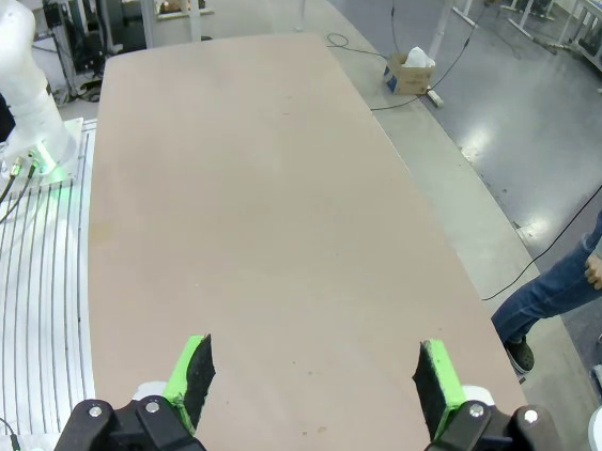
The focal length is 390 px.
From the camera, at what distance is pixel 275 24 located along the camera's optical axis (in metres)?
2.884

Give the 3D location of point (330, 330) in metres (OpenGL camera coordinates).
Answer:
(0.043, -0.150, -0.530)

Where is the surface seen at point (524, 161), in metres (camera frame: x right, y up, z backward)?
(1.515, 0.429, -2.269)

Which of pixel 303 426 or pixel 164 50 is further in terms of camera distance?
pixel 164 50

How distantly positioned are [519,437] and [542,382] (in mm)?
1782

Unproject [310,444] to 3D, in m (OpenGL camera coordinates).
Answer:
(0.014, -0.278, -0.433)

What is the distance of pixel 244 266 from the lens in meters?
0.577

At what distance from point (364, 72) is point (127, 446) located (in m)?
2.879

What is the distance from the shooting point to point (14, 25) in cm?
54.4

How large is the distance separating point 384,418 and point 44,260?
2.372 feet

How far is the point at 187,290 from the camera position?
54.3 centimetres

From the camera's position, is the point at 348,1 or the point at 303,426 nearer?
the point at 303,426

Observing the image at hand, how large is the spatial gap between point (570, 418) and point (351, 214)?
156.7 cm

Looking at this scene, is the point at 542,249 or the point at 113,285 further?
the point at 542,249

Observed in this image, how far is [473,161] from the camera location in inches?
86.33

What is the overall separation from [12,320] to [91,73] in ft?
6.990

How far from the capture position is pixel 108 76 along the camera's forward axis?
85.1cm

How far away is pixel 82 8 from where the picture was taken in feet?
6.616

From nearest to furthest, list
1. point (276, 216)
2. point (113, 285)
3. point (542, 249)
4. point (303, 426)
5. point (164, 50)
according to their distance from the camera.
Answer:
point (303, 426)
point (113, 285)
point (276, 216)
point (164, 50)
point (542, 249)

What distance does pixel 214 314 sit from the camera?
52.7 centimetres

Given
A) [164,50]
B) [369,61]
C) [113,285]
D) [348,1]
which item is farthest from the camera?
[348,1]

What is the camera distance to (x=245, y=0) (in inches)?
124.81

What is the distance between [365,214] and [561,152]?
264.0cm
